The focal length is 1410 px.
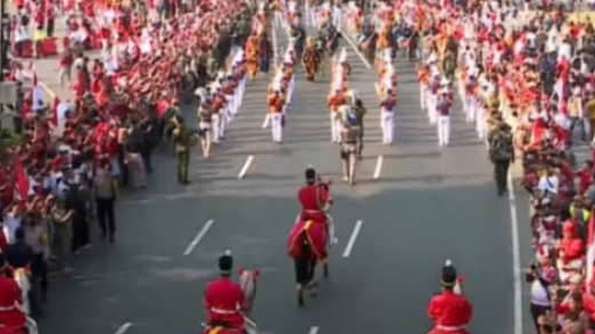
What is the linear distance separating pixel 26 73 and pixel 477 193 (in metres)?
20.9

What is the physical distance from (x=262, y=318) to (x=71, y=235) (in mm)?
4561

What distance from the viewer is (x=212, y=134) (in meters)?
30.7

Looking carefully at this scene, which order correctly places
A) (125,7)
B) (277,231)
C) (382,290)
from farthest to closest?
(125,7)
(277,231)
(382,290)

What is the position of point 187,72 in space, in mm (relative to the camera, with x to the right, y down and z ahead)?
(-2949, -2539, 37547)

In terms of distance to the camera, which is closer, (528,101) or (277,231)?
(277,231)

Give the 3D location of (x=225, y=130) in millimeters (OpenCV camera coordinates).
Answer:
(-1684, -869, 33026)

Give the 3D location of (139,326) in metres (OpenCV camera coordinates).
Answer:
(-2.06, 2.08, 18.31)

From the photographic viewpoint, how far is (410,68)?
44387mm

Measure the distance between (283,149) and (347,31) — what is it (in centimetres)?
2367

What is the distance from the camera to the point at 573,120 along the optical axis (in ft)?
103

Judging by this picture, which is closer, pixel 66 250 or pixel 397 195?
pixel 66 250

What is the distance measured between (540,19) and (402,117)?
16087 millimetres

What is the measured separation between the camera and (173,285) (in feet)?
66.5

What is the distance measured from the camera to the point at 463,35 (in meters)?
42.2

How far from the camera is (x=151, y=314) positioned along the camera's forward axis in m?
18.9

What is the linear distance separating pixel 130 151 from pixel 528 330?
11.2m

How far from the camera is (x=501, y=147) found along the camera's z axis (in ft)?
84.1

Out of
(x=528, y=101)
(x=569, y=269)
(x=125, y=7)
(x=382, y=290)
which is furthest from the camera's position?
(x=125, y=7)

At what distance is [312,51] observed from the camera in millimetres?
41010

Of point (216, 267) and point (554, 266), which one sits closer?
point (554, 266)

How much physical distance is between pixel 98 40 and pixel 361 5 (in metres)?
11.1

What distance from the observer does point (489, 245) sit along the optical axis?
2221 centimetres
